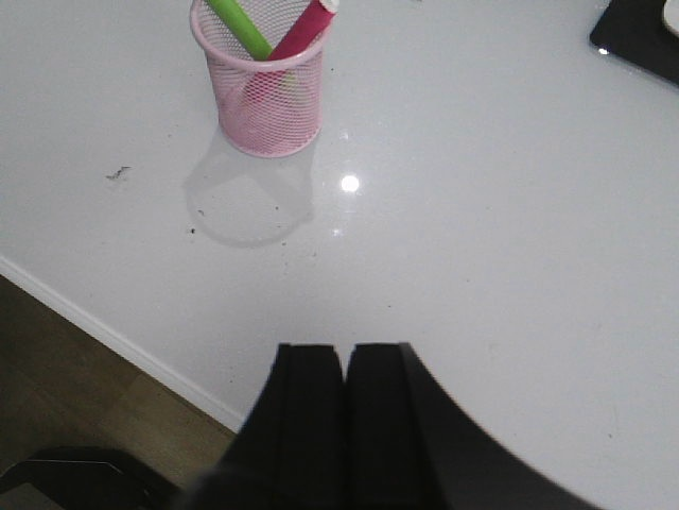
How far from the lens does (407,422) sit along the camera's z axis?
9.2 centimetres

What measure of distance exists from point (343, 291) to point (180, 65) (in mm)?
240

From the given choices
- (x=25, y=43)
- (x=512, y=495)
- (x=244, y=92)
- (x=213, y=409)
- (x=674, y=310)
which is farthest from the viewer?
(x=25, y=43)

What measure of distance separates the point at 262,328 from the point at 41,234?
0.168 m

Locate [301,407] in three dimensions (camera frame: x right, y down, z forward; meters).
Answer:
(-0.006, 0.030, 0.094)

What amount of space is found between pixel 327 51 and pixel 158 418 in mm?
810

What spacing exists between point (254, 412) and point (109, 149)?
35.7cm

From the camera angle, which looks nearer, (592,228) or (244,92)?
(244,92)

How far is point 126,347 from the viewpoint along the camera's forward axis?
333 mm

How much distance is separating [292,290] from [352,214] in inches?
2.93

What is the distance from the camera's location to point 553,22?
489 mm

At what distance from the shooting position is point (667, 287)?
37.4 cm

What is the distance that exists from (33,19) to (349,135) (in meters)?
0.293

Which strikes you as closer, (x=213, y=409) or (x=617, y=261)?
(x=213, y=409)

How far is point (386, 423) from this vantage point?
0.092 metres

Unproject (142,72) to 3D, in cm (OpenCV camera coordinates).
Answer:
(-15.9, -14.0, 43.3)

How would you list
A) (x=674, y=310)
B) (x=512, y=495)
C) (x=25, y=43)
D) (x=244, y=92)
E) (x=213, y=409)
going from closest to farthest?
(x=512, y=495)
(x=213, y=409)
(x=244, y=92)
(x=674, y=310)
(x=25, y=43)

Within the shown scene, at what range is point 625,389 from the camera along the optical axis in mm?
340

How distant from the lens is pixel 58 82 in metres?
0.423

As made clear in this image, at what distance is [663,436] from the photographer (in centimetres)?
32.8

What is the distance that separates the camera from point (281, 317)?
1.139 ft

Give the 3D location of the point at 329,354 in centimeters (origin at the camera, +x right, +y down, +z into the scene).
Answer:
(-0.1, 2.4, 11.2)

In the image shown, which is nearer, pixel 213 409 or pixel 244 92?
pixel 213 409
